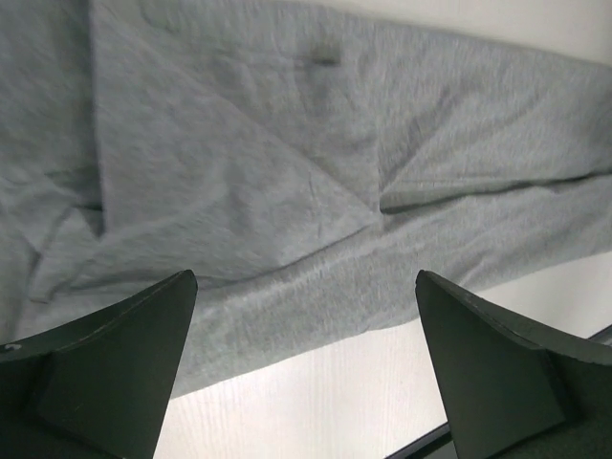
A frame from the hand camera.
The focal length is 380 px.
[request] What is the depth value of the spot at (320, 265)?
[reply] About 10.5 inches
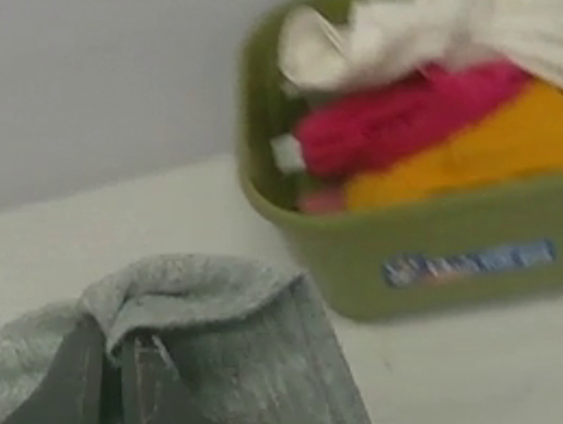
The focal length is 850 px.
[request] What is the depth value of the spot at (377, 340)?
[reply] About 29.4 inches
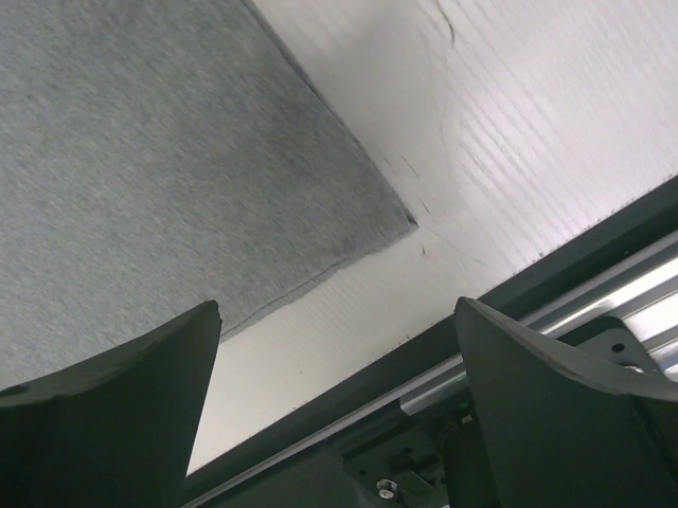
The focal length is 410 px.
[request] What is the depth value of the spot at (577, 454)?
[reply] About 2.9 inches
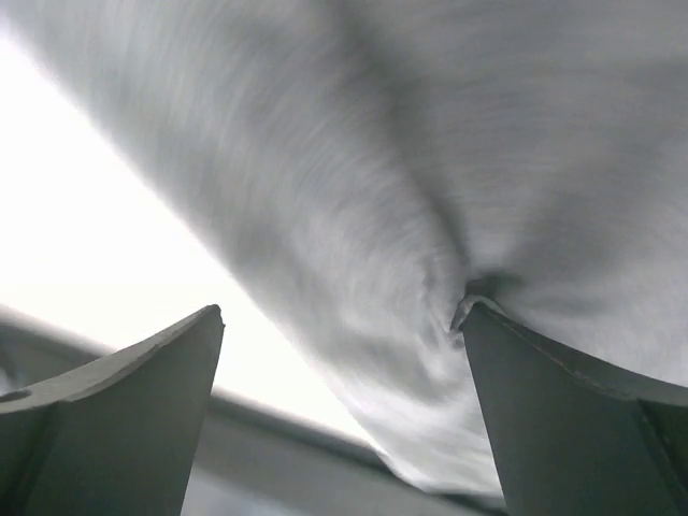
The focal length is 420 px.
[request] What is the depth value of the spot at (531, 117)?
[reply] About 4.2 inches
